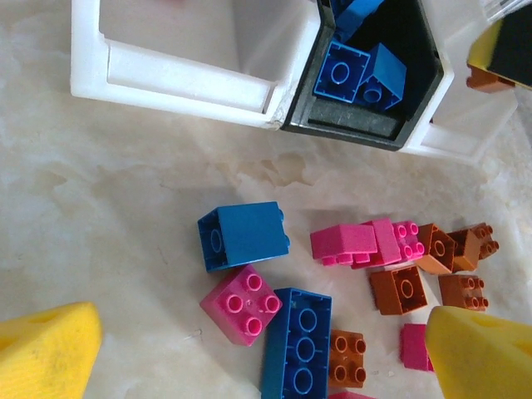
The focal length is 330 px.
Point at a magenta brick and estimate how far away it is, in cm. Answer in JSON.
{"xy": [414, 355], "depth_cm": 23.7}
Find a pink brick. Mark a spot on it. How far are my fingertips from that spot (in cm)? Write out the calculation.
Where the fingertips would meet: pixel (263, 321), depth ≈ 9.4 cm
Pink brick: pixel (243, 303), depth ≈ 17.5 cm
Ahead = object depth - fingertip depth = 17.5 - 9.4 = 8.1 cm
Right of the fingertips ≈ -1.0 cm
Down from the fingertips ≈ 2.0 cm
Straight-line distance = √(ahead² + right² + down²) = √(8.1² + (-1.0)² + 2.0²) = 8.4 cm
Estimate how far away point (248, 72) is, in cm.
23.4
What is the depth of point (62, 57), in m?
0.184
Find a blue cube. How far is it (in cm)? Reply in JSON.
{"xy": [238, 234], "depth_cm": 17.3}
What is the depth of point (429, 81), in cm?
24.5
